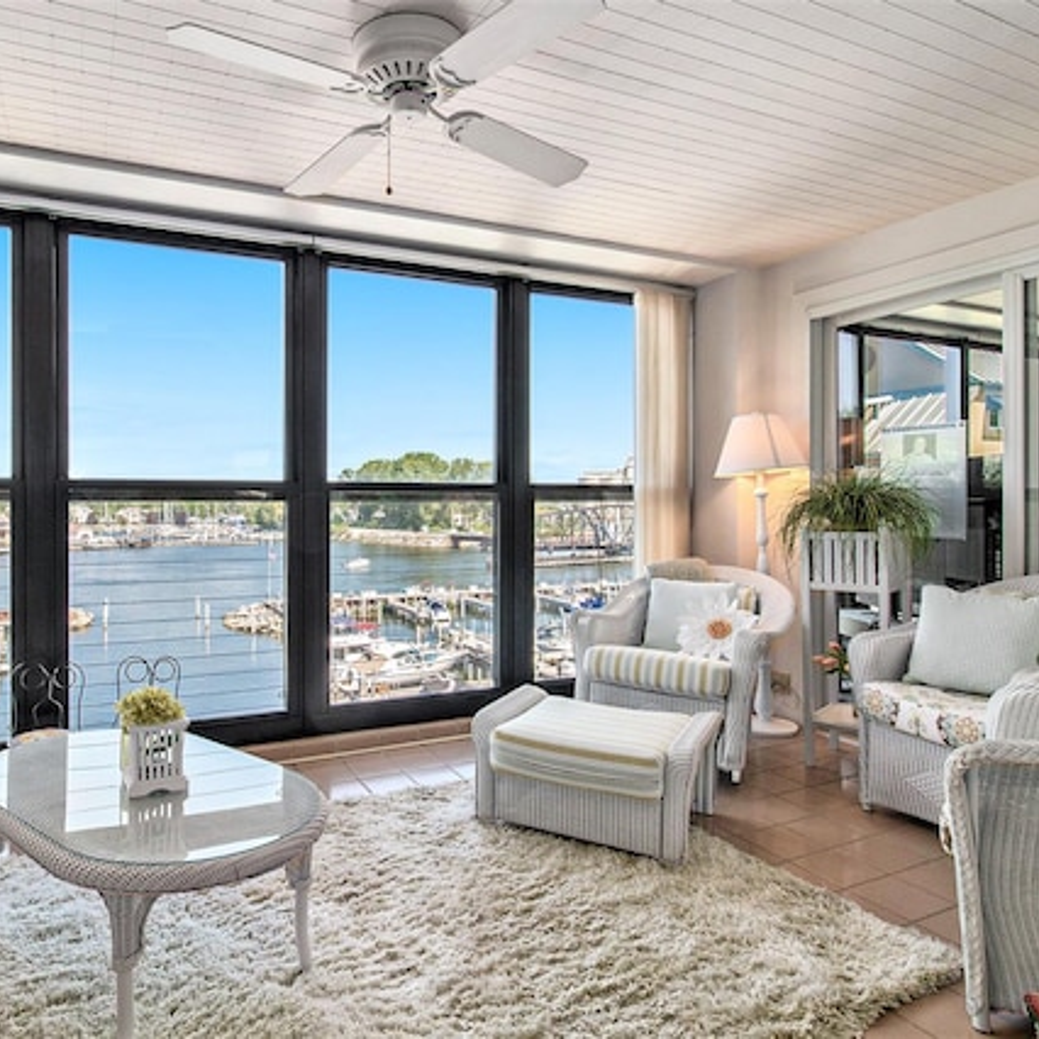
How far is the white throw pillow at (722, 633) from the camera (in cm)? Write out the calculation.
Edge pixels: (679, 626), (755, 626)
Real span ≈ 35.4 cm
Span in the image = 755 - 679 = 76 px
Focal length ≈ 820 px
Distance from the camera = focal length · real span / span in the image = 820 · 35.4 / 76 = 381.9 cm
